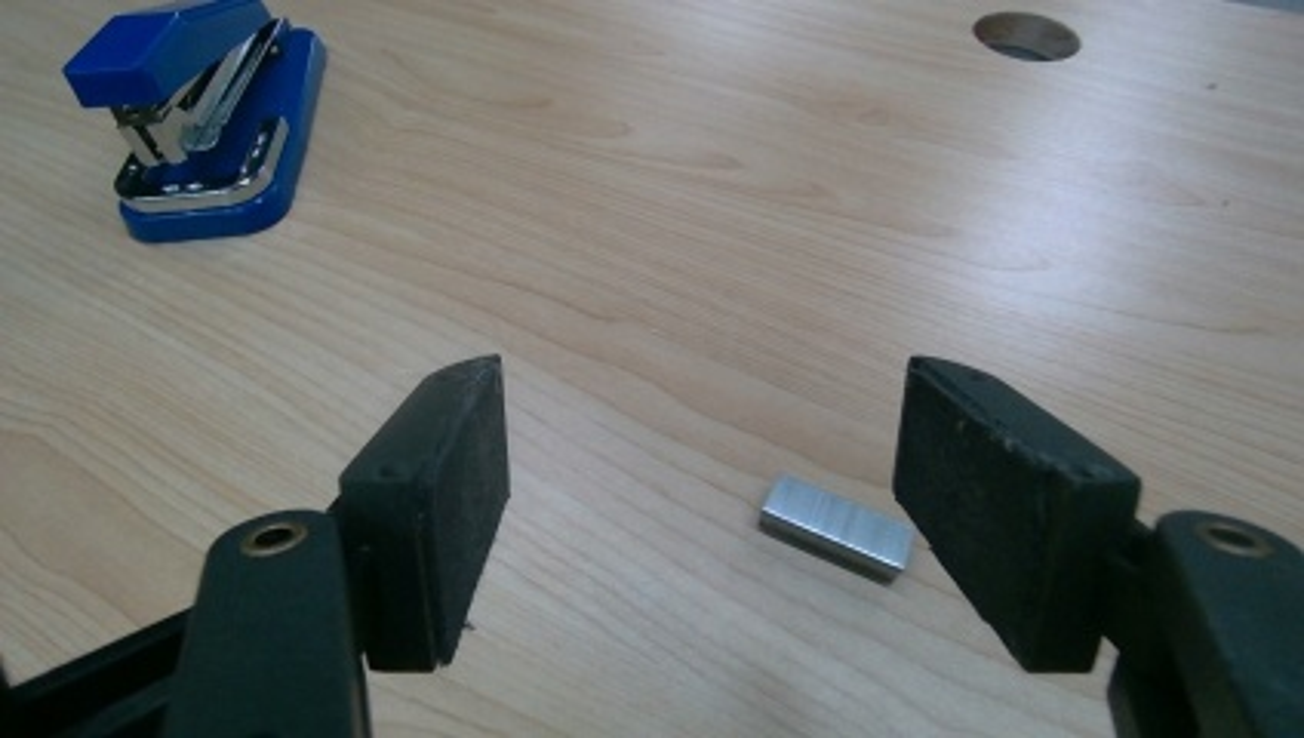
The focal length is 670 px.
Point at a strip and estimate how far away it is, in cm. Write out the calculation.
Pixel: (834, 524)
Edge pixels: (764, 499), (909, 559)
Size in pixels = sqrt((909 - 764)^2 + (559 - 499)^2) = 157 px
Real size: about 3.7 cm
Depth = focal length * real size / size in pixels = 670 * 3.7 / 157 = 15.8 cm
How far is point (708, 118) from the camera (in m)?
0.287
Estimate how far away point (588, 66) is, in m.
0.313
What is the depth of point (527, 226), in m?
0.246
